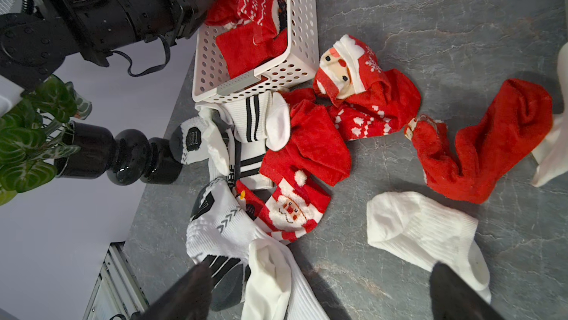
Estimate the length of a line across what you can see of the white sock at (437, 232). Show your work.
Actual size ≈ 5.9 cm
Opposite edges: (421, 267), (450, 207)
Size in the image = √((450 - 421)² + (267 - 207)²) = 67 px
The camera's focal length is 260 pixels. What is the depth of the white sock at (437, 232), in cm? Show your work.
Depth = focal length × actual size / size in the image = 260 × 5.9 / 67 = 22.9 cm
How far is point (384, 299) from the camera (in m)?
0.275
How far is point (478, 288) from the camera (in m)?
0.213
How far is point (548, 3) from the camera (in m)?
0.251
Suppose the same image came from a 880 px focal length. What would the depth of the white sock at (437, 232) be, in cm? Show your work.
Depth = focal length × actual size / size in the image = 880 × 5.9 / 67 = 77.5 cm
